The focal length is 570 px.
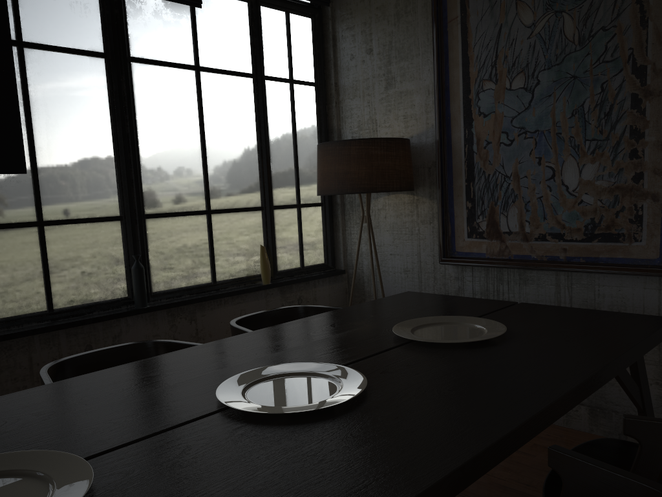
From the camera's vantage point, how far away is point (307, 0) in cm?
475

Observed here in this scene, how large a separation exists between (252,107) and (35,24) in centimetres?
161

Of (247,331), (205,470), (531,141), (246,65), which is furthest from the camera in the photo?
(246,65)

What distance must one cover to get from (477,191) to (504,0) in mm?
1280

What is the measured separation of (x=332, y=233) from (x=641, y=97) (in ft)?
8.74

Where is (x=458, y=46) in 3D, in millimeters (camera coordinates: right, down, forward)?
(910, -1580, 4105)

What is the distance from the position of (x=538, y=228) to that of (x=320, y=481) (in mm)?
2973

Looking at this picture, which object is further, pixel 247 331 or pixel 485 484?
pixel 485 484

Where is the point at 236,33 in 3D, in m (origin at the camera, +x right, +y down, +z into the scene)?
(-0.72, -1.78, 4.38)

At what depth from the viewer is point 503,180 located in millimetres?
3990

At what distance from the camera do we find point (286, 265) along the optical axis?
191 inches

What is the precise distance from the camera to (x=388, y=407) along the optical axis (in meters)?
1.81

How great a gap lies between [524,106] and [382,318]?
6.00 feet

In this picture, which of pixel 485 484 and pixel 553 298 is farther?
pixel 553 298

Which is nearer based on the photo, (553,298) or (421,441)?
(421,441)

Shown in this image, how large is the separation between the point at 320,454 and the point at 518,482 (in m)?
2.19

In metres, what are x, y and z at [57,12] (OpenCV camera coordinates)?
(-1.64, -1.53, 3.45)

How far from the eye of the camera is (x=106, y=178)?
371cm

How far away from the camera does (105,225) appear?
12.2 feet

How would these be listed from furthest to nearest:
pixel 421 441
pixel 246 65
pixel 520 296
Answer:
pixel 246 65 > pixel 520 296 > pixel 421 441

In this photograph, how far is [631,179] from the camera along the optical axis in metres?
3.42

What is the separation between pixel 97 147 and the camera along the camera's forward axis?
3.66m

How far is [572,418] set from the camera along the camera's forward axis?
3.92 metres
